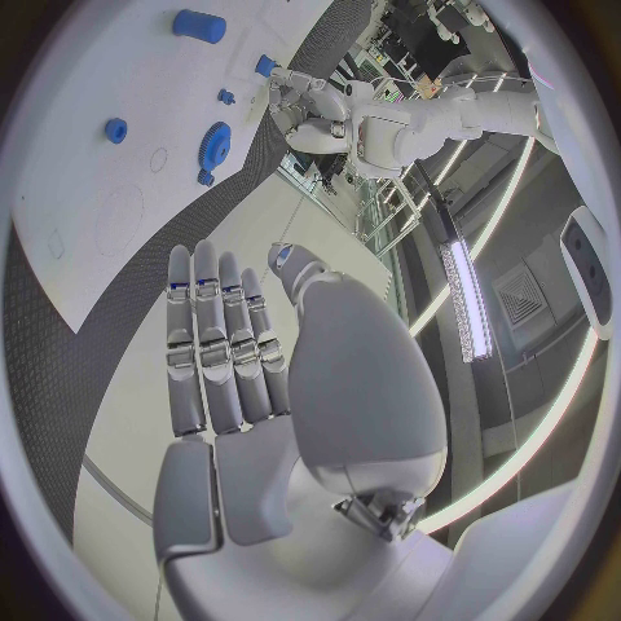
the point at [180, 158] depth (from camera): 5.9 inches.
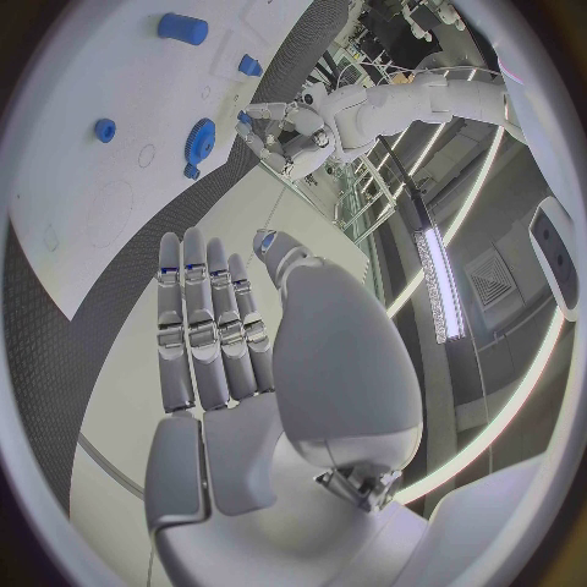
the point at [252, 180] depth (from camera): 37.6 inches.
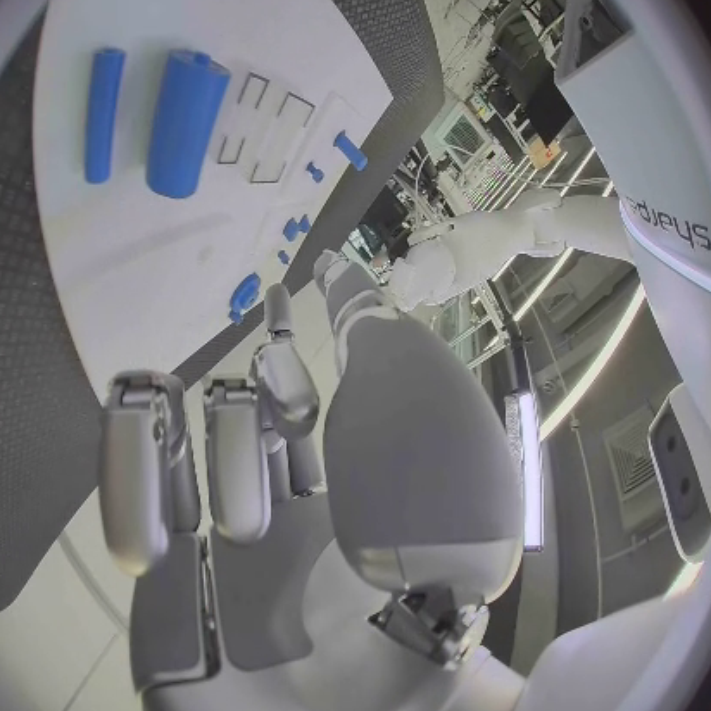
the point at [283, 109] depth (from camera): 5.2 inches.
